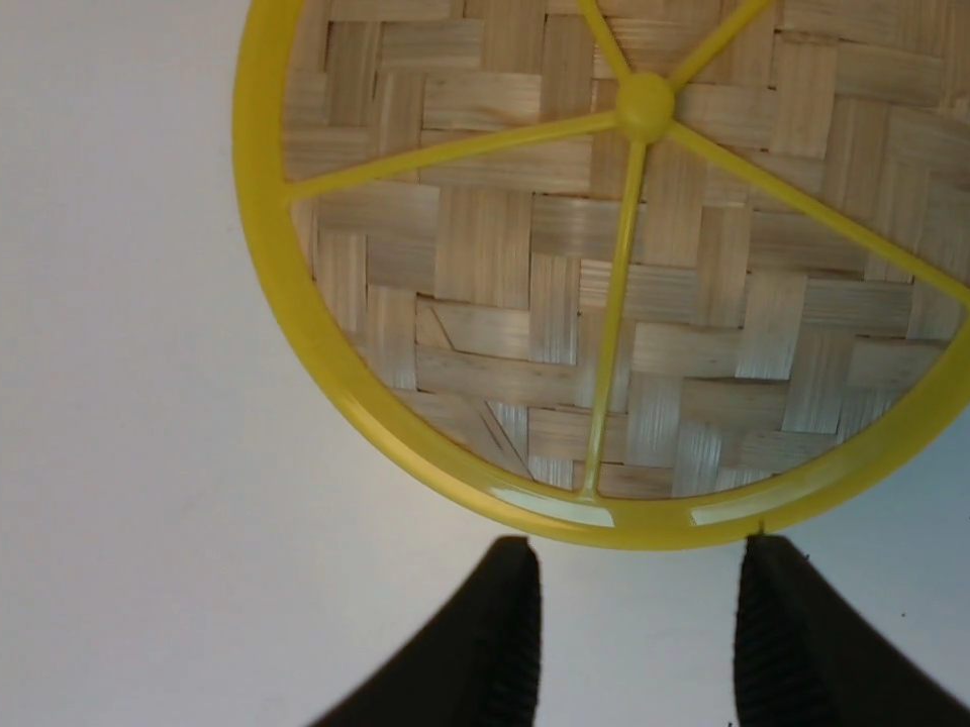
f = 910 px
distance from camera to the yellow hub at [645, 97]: 8.5 in
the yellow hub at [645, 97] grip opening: 0.5 in
